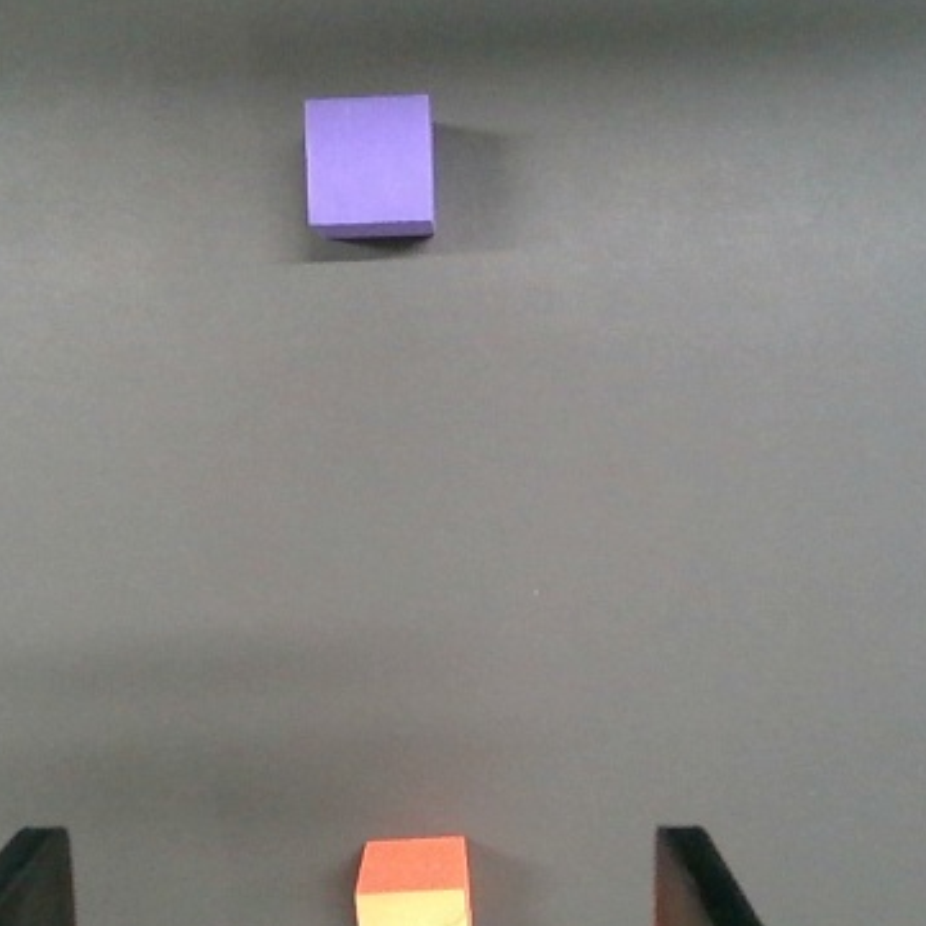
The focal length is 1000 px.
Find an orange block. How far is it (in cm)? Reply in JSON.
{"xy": [419, 917], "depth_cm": 55.1}
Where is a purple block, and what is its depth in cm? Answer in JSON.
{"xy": [370, 162], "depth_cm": 48.7}
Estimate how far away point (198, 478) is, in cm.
57.1
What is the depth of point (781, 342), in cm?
54.2
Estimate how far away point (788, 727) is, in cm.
57.5
